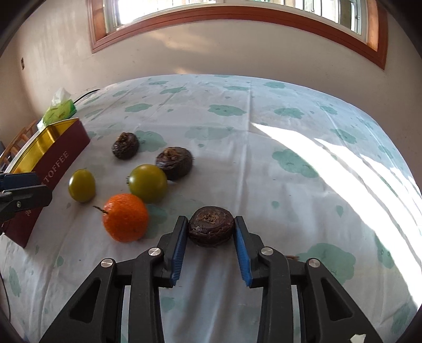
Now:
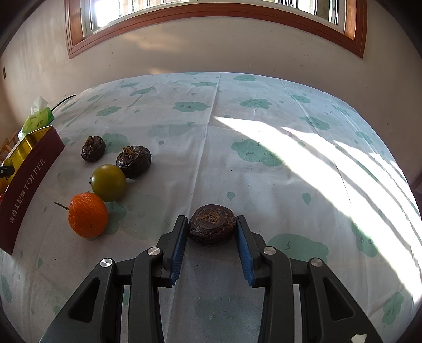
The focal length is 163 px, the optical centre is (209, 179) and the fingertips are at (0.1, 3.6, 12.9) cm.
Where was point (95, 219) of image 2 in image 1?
[138, 223]
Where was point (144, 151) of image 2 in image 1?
[188, 153]
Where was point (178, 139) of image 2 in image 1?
[219, 143]
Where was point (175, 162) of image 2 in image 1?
[218, 167]
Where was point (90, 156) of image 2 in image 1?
[123, 153]
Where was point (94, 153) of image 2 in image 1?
[127, 151]
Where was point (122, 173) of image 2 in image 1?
[164, 175]
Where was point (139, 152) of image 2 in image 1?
[184, 155]
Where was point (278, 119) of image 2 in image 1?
[311, 130]
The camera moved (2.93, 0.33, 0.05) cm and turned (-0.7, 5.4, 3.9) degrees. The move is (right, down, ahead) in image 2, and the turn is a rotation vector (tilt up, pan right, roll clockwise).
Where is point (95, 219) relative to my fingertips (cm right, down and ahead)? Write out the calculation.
Match in image 1: (138, 223)
Lens distortion: too large to triangulate
Depth by eye ≈ 10.3 cm
Right of the camera ≈ -9.1 cm
Down from the camera ≈ 3.2 cm
From the fingertips = (right, down, depth) − fingertips = (-9.1, 3.2, 10.3) − (0.1, 3.6, 12.9) = (-9.2, -0.4, -2.6) cm
If I closed now, would that point be between the fingertips? no
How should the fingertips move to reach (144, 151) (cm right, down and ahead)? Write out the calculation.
Match in image 1: (188, 153)
Lens distortion: too large to triangulate
Depth by eye ≈ 15.7 cm
Right of the camera ≈ -6.7 cm
Down from the camera ≈ -2.9 cm
From the fingertips = (right, down, depth) − fingertips = (-6.7, -2.9, 15.7) − (0.1, 3.6, 12.9) = (-6.8, -6.5, 2.8) cm
If I closed now, would that point be between the fingertips? no
